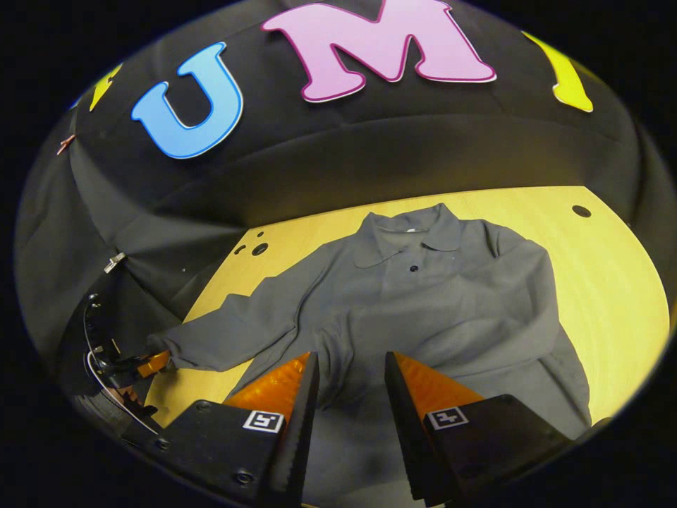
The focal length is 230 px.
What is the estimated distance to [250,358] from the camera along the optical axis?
0.321 metres

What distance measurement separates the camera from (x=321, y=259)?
0.472m

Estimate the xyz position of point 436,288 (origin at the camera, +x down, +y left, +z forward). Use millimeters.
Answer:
(57, -146, 311)

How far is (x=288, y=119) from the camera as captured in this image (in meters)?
0.363

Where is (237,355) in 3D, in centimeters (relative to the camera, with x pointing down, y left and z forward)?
(19.6, 17.6, 32.7)

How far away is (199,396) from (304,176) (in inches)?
22.37

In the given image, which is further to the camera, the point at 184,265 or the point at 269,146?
the point at 184,265

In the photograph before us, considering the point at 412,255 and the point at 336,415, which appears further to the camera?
the point at 412,255

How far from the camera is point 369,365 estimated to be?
250 mm

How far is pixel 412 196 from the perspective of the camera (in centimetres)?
51.7

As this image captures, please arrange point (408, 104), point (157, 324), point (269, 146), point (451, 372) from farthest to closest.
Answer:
point (157, 324), point (269, 146), point (408, 104), point (451, 372)

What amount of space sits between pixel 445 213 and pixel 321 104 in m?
0.344

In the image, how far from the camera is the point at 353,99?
318 millimetres

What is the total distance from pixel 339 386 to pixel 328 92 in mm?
514

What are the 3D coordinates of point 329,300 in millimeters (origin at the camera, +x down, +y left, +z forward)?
(90, 15, 376)

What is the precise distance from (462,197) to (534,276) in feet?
1.019

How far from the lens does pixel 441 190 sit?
48.2cm

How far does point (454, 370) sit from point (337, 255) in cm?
33.6

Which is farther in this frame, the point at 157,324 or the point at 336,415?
the point at 157,324

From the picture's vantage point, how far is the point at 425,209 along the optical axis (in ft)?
1.518

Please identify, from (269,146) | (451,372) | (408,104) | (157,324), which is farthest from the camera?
(157,324)

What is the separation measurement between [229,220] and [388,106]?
22.25 inches

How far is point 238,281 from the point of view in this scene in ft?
1.736
